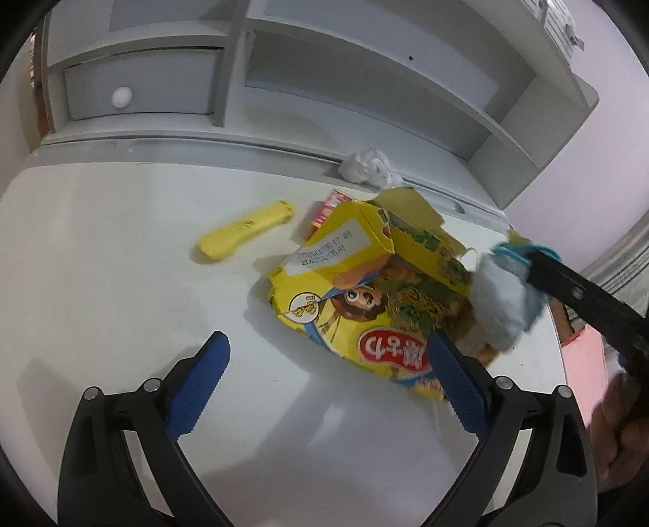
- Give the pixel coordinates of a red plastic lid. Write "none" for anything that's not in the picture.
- none
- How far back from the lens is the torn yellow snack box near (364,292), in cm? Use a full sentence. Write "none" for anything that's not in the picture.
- The depth at the torn yellow snack box near (364,292) is 14.3 cm.
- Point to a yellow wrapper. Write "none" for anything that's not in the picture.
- (242,235)
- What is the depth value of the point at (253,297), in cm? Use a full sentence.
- The point at (253,297) sits 14.6 cm from the camera.
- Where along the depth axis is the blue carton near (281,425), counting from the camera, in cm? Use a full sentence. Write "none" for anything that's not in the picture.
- none
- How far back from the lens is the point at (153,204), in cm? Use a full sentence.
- Judging by eye, the point at (153,204) is 15.0 cm from the camera.
